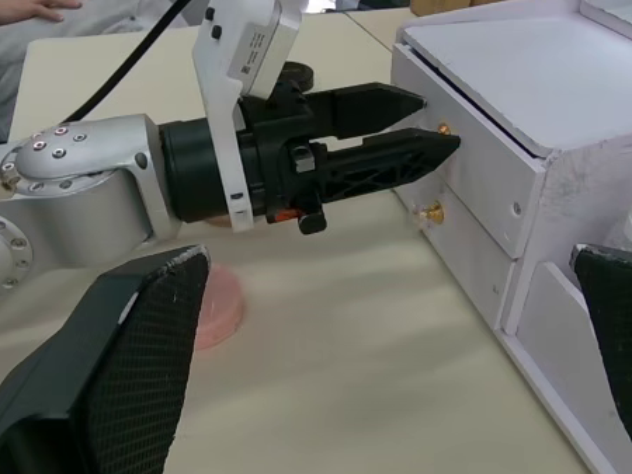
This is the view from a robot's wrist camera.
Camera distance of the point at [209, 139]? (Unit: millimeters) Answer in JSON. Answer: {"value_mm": 244}
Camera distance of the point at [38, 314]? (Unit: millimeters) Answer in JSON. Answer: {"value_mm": 312}
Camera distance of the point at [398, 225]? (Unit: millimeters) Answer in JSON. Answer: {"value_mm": 370}
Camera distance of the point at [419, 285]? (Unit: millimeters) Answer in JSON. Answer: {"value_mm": 327}
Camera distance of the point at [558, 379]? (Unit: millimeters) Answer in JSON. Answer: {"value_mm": 249}
